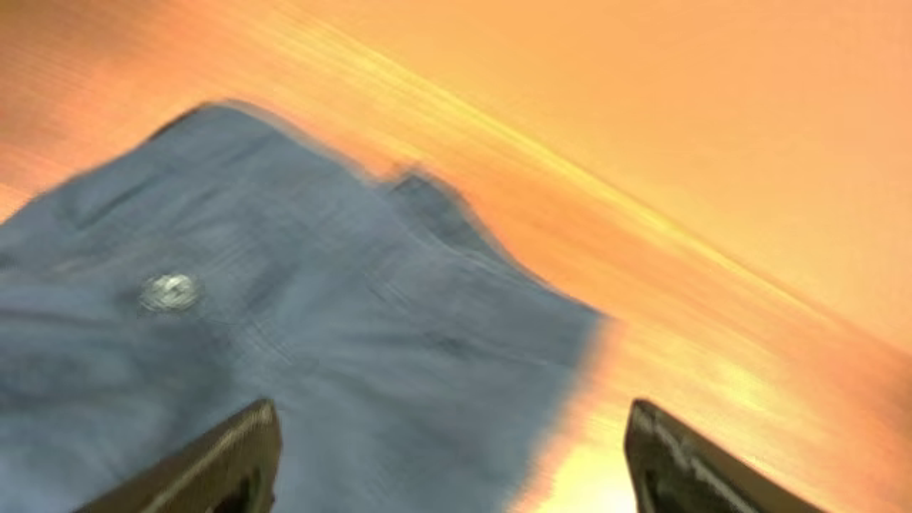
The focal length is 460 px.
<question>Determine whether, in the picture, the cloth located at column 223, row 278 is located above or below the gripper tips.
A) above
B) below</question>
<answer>A)</answer>
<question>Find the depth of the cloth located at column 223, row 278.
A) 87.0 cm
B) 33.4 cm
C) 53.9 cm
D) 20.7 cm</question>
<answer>B)</answer>
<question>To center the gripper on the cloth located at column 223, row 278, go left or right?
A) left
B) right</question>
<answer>A)</answer>
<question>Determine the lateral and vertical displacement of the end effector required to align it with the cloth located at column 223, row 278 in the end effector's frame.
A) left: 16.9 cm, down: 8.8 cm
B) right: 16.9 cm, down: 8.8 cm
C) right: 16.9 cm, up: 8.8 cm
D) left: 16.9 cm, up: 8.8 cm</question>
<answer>A)</answer>
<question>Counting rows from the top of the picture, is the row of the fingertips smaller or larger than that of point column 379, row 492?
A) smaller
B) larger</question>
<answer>A)</answer>
